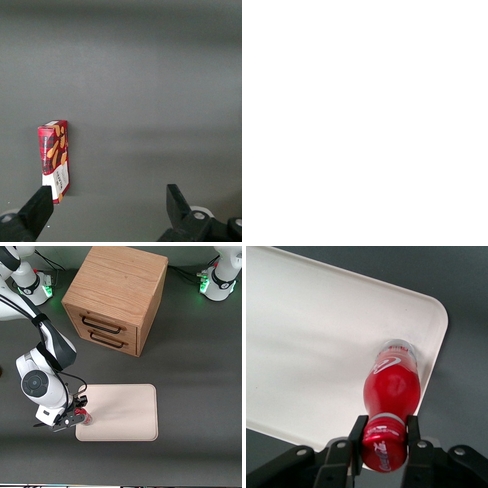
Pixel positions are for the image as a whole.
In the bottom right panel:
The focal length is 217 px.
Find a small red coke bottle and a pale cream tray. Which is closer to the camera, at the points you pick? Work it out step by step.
Small red coke bottle: at (390, 387), depth ≈ 17.0 cm
Pale cream tray: at (300, 331), depth ≈ 31.6 cm
Depths: 17.0 < 31.6
Closer: small red coke bottle
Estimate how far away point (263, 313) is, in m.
0.32
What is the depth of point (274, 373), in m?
0.32
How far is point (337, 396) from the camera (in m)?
0.32
